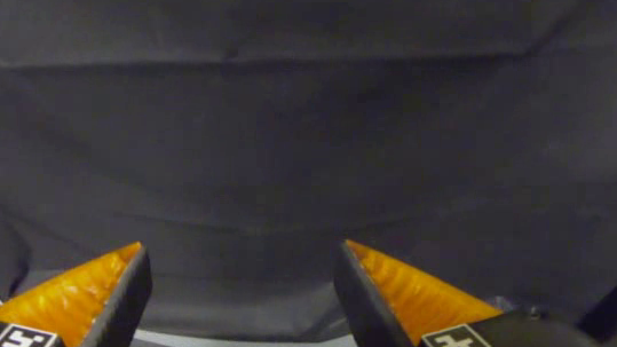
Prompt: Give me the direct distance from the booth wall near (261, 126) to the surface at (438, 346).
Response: 12.4 inches

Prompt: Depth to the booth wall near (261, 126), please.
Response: 14.4 inches

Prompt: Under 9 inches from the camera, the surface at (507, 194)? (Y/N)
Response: N

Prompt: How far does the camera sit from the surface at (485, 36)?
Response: 11.6 inches

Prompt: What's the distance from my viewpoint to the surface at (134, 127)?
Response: 14.4 inches

